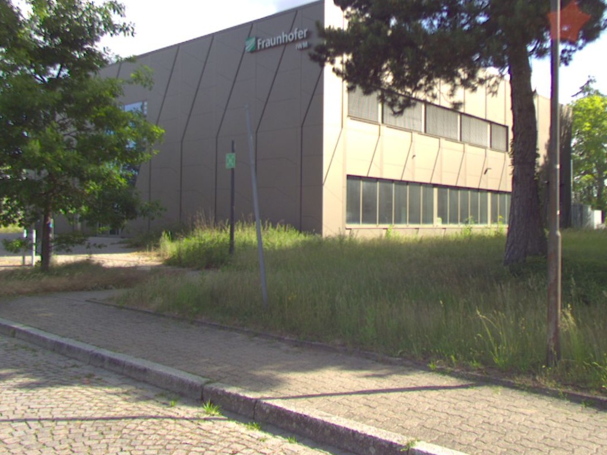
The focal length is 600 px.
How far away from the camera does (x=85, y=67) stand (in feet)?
43.6

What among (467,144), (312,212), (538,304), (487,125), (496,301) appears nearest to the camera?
(496,301)

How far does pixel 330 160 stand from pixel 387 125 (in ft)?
15.9

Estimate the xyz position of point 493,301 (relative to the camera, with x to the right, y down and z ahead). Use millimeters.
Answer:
(2619, 989, 8293)

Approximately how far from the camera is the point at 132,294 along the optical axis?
397 inches

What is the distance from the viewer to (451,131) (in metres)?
32.4

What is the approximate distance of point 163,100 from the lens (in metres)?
31.4

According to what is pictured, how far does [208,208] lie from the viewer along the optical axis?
28.8 m

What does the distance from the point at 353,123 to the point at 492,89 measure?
16000 millimetres

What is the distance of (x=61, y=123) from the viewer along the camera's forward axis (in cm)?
1307

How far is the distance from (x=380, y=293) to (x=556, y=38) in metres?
4.54

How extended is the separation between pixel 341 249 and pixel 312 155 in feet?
19.9

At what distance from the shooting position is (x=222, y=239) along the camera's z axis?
69.1 feet

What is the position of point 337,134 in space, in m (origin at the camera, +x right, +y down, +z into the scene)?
(1.41, -3.74, 24.61)

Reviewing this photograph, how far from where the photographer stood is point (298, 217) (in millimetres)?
24942

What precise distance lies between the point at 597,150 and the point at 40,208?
7937 cm

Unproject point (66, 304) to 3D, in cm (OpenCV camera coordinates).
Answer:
(-390, 121, 1004)

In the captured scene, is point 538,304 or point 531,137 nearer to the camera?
point 538,304

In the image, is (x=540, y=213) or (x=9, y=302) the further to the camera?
(x=540, y=213)

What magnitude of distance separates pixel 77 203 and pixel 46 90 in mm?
3096

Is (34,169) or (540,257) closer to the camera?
(34,169)

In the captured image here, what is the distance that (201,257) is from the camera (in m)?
17.7

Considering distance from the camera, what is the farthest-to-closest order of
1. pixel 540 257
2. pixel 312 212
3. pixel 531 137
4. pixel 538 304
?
1. pixel 312 212
2. pixel 540 257
3. pixel 531 137
4. pixel 538 304
